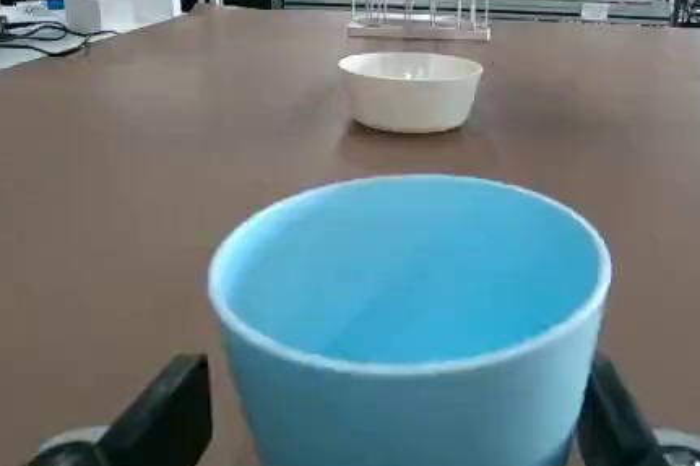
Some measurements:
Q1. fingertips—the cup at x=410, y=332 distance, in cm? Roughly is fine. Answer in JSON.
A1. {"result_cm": 1}

